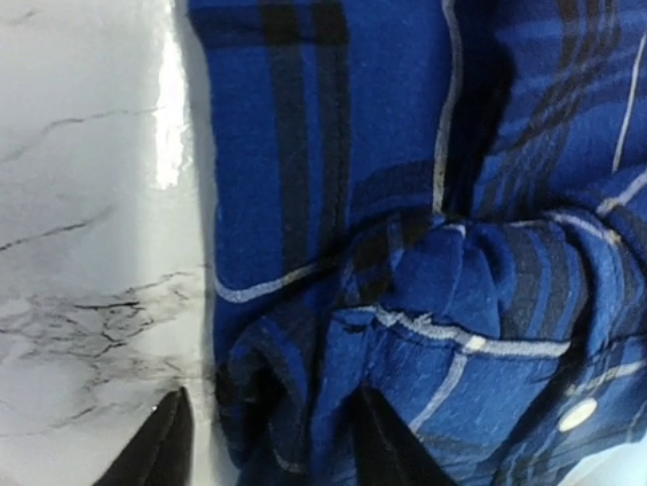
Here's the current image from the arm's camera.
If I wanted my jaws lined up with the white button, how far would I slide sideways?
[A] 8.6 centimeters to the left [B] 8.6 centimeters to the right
[B]
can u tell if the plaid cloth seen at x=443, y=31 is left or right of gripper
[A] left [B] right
[B]
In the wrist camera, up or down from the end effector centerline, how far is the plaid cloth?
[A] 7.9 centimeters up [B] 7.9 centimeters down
[A]
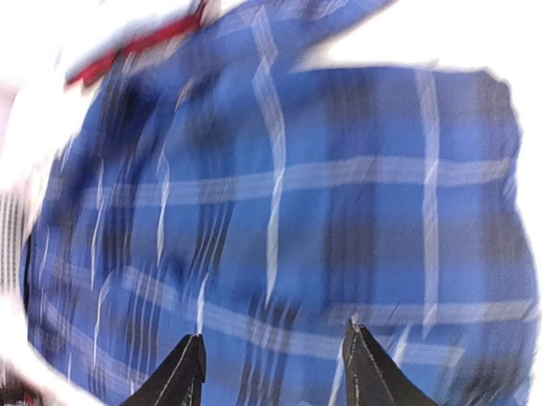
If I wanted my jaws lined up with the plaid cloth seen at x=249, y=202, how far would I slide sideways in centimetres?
1.3 centimeters to the left.
